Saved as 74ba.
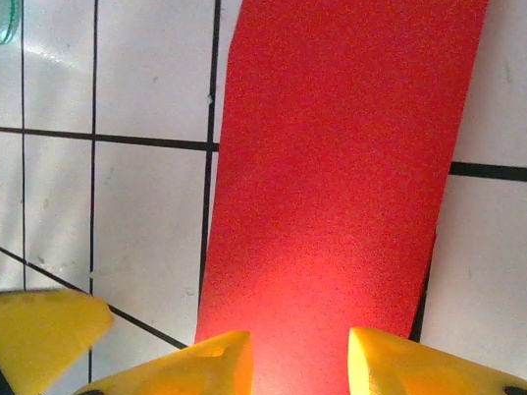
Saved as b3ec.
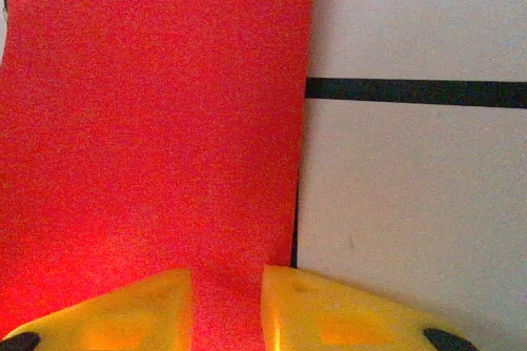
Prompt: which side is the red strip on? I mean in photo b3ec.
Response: left

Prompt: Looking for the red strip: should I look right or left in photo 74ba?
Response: right

